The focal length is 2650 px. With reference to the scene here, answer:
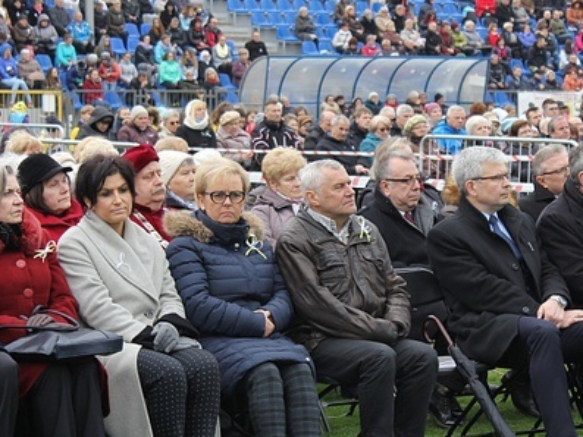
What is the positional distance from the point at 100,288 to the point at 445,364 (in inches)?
85.8

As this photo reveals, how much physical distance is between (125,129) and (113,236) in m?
17.1

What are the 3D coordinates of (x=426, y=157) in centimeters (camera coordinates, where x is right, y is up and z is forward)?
(136, 61, 2661)

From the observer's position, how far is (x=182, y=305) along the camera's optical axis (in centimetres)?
1206

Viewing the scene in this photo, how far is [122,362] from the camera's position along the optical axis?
11237 millimetres

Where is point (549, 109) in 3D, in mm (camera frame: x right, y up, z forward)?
(3427, 1451, 35055)

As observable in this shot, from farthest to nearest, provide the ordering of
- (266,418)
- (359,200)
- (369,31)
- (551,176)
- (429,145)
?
(369,31), (429,145), (359,200), (551,176), (266,418)

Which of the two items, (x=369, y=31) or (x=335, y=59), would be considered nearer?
(x=335, y=59)

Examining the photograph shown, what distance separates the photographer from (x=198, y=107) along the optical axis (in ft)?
93.5

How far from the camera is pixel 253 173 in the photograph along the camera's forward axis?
2692 cm

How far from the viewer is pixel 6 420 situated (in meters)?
10.5

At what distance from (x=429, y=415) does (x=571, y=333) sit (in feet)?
7.79

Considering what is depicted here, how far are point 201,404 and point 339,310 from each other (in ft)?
3.99

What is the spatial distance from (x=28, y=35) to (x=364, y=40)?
509 inches

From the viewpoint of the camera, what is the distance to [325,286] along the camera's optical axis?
1252cm

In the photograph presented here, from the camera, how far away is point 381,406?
12.0m

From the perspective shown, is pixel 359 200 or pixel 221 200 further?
pixel 359 200

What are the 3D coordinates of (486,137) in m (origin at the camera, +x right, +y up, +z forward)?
(1.90, 0.79, 25.76)

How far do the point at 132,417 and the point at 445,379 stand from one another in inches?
107

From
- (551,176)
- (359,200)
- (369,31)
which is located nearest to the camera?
(551,176)

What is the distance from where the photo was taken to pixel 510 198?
13887 mm

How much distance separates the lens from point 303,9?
5716 cm

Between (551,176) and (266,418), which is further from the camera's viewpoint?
(551,176)
